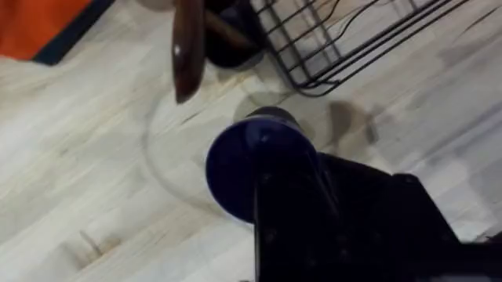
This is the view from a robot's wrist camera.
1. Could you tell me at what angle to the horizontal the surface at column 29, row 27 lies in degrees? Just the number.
57
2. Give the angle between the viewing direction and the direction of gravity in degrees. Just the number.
6
